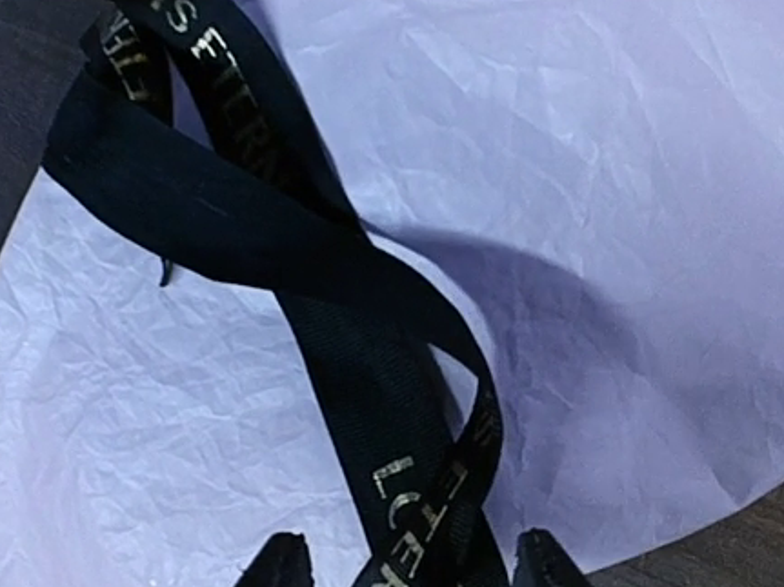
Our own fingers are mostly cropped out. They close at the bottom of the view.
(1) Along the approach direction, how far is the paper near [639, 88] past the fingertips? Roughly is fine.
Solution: About 0.05 metres, forward only.
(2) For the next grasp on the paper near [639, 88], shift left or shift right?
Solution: Pretty sure it's right.
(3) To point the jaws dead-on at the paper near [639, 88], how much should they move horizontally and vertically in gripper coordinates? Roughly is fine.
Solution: Go 0.04 metres to the right and 0.07 metres up.
